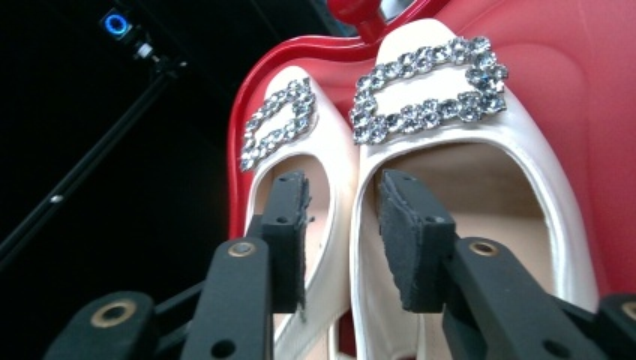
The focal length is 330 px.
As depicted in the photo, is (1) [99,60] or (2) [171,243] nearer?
(1) [99,60]

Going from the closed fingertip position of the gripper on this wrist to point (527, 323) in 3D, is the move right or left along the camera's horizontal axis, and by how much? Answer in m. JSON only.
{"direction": "right", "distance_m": 0.026}

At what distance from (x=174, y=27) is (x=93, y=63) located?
0.921 ft

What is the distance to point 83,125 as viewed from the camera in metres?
1.03

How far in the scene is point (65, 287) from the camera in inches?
41.82

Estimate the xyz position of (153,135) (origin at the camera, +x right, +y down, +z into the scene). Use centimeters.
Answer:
(-56.7, -15.2, 112.6)

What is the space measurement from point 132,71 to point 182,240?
2.036ft

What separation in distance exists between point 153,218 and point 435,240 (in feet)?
4.13

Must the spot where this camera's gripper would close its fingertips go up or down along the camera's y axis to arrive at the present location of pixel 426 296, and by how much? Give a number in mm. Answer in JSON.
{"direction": "down", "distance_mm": 22}

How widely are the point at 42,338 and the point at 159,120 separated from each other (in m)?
0.80

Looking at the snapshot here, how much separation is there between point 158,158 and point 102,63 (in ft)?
1.11

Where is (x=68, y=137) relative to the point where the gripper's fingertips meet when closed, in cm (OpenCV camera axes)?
(-78.9, -13.9, 90.2)

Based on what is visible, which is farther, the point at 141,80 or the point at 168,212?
the point at 168,212

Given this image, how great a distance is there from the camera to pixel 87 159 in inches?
40.88

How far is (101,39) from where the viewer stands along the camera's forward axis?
1023 millimetres

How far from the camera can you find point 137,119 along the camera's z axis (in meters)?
1.08

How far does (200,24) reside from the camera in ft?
3.65

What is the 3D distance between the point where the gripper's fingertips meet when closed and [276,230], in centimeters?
4.0

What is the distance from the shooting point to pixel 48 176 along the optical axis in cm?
100.1

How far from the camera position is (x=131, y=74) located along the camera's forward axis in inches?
42.45

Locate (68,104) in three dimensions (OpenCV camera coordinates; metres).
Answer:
(-0.771, -0.233, 1.001)

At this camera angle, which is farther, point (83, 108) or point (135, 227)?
point (135, 227)

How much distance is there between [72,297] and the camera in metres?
1.08

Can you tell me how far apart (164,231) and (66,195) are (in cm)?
31.9

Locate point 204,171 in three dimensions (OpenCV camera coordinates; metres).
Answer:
(-0.426, -0.030, 1.233)
